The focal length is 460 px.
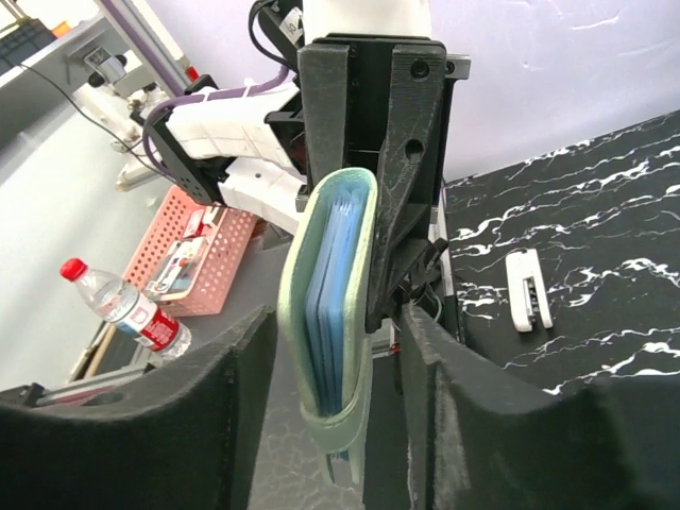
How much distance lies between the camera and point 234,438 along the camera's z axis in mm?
99

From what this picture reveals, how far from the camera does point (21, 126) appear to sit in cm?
79.2

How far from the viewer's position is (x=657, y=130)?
0.61 meters

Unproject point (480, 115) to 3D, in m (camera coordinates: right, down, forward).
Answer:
(0.219, -0.217, 0.706)

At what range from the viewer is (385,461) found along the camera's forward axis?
0.48 metres

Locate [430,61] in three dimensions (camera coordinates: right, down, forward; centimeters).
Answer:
(3.8, -8.1, 19.0)

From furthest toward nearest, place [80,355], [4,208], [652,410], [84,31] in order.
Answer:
[80,355], [4,208], [84,31], [652,410]

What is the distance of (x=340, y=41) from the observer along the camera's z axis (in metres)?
0.20

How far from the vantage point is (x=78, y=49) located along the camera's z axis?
77.8cm

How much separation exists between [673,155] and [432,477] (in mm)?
652

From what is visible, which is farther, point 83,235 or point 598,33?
point 83,235

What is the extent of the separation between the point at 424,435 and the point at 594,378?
0.41 metres

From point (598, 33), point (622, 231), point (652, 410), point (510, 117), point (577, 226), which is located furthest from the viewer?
point (510, 117)

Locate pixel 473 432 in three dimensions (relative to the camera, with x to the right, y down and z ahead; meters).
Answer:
(0.018, 0.024, 0.061)

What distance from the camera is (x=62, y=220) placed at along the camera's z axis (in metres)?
2.30

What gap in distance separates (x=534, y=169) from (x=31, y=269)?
2.25m

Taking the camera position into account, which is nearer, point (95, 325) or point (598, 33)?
point (598, 33)

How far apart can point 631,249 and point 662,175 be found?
0.13 metres

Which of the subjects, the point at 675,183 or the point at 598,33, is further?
the point at 598,33

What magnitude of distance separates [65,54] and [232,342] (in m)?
0.85

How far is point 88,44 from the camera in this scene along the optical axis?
78.9 centimetres

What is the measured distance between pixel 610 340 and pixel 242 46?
617mm

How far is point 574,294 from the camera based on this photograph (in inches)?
19.90
